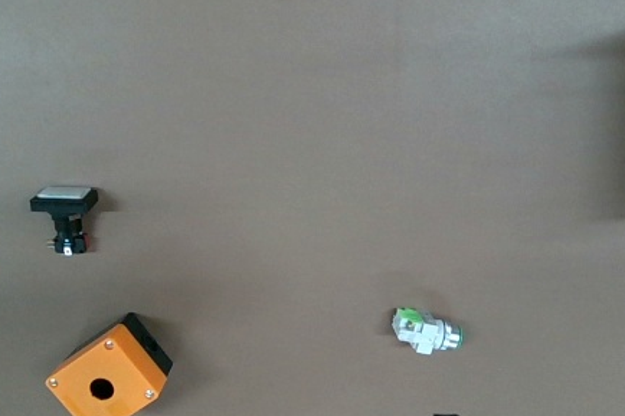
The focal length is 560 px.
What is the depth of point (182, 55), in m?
0.497
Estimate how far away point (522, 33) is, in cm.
49.4
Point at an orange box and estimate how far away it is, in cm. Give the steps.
Location: (108, 372)
Opposite edges: (88, 344), (136, 411)
Apparent span = √((136 - 88)² + (411 - 344)²) = 82 px
Actual span ≈ 7.5 cm
Depth = focal length × actual span / apparent span = 560 × 7.5 / 82 = 51.2 cm
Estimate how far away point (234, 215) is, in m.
0.529
